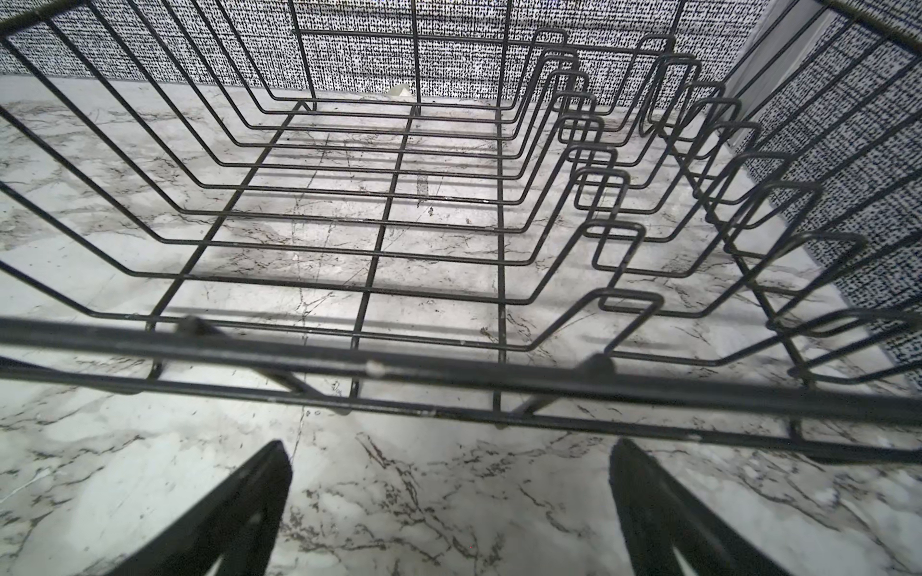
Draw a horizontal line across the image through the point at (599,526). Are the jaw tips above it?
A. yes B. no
A
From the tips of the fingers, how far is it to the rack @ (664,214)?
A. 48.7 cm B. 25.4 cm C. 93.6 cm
B
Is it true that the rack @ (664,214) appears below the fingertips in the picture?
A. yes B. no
B
